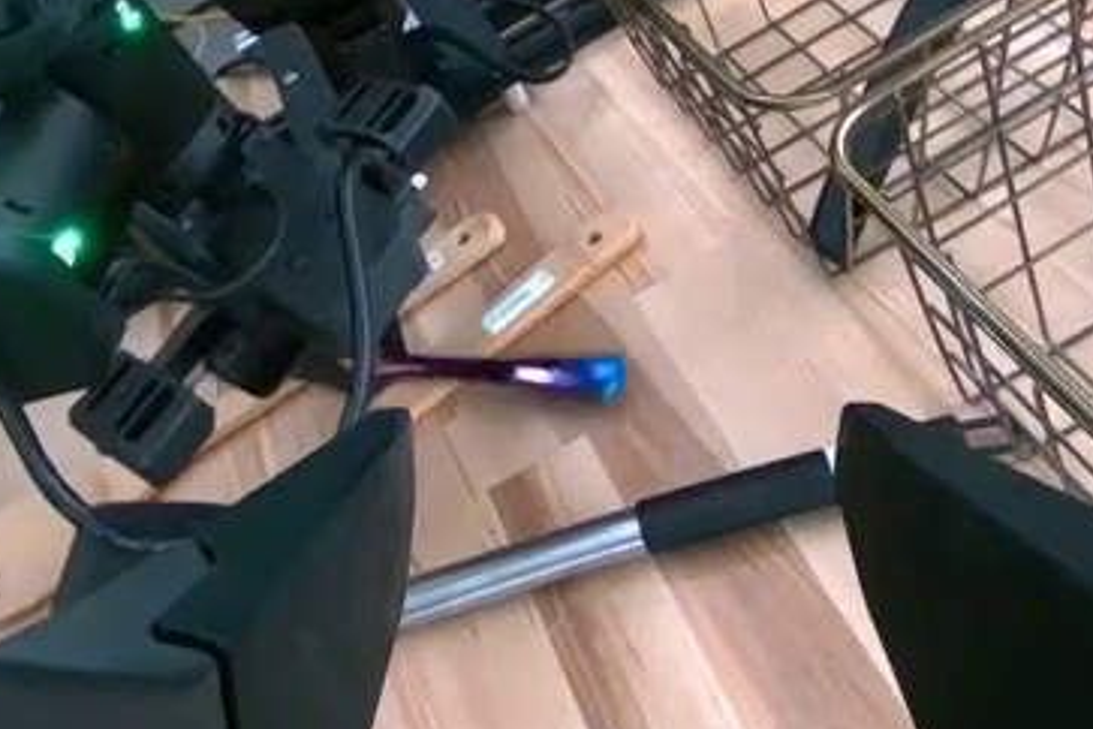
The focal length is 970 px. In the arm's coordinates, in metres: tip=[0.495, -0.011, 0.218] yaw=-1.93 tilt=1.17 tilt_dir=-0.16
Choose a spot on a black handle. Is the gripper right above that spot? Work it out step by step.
Black handle: pixel (754, 498)
Going straight down, the gripper lands: below the image
Error right in the image ≈ -0.025 m
Error up in the image ≈ 0.104 m
Image right, in the arm's axes = (cos(yaw), sin(yaw)) = (cos(-1.93), sin(-1.93)) = (-0.352, -0.936)
Image up, in the arm's axes = (-sin(yaw), cos(yaw)) = (0.936, -0.352)
Move = error right × image right + error up × image up = -0.025 × (-0.352, -0.936) + 0.104 × (0.936, -0.352) = (0.106, -0.013) m
New position = tip + move = (0.495, -0.011) + (0.106, -0.013) = (0.601, -0.024) m
Distance to move = √(0.106² + (-0.013)²) = 0.107 m
Lined up (within 0.02 m)? 0.107 ≥ 0.02, so no
